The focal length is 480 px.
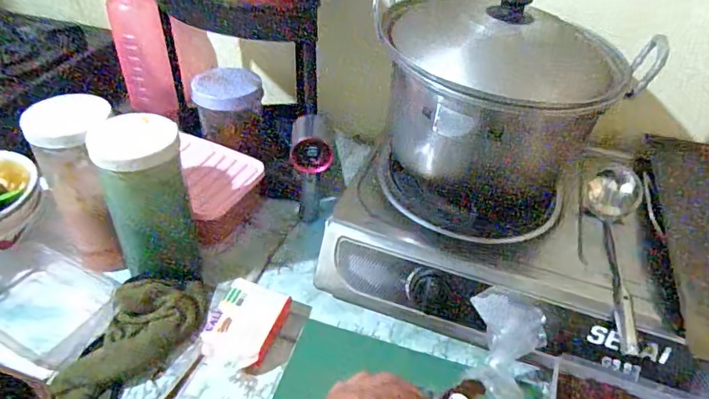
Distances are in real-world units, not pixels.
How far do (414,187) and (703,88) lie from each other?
46.6cm

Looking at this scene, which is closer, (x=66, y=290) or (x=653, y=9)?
(x=66, y=290)

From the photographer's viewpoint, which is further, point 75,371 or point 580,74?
point 580,74

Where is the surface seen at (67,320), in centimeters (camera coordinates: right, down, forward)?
(-36.0, 15.1, 60.6)

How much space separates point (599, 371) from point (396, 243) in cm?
25.7

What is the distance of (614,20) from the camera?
27.33 inches

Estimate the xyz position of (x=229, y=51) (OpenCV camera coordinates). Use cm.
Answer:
(-22.9, -27.2, 89.0)

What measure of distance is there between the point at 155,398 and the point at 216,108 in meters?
0.420

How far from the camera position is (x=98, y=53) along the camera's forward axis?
3.280 ft

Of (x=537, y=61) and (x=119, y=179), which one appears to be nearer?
(x=119, y=179)

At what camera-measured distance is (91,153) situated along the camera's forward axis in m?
0.491

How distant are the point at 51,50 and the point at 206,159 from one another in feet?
1.530

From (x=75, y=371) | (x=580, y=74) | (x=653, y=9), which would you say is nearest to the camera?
(x=75, y=371)

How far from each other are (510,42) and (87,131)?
1.605ft

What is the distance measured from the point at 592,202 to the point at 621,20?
28.4cm

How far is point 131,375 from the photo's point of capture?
51.7 centimetres

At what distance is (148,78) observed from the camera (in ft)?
2.965

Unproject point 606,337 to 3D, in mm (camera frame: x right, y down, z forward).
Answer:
(266, 145, 509)

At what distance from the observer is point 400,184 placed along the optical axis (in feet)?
2.102

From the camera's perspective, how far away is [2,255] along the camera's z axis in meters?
0.616

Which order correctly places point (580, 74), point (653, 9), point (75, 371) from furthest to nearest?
1. point (653, 9)
2. point (580, 74)
3. point (75, 371)

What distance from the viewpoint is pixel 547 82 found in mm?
590

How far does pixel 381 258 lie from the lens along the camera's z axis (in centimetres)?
56.9
